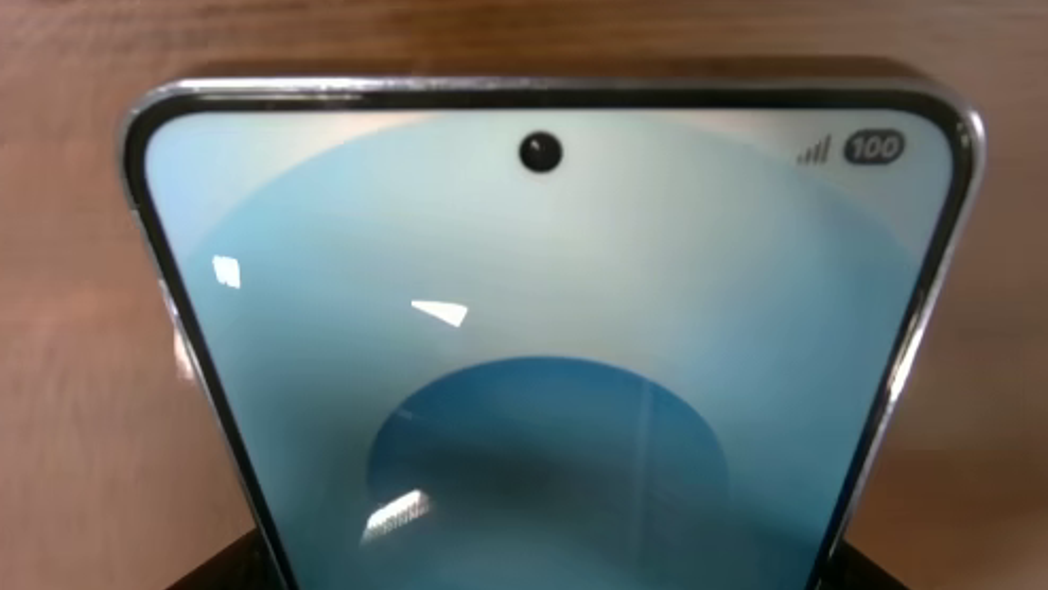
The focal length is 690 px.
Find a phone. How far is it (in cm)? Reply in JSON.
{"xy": [550, 293], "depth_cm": 6.4}
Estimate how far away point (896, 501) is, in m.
0.181
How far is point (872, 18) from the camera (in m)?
0.108
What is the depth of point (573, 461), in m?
0.076
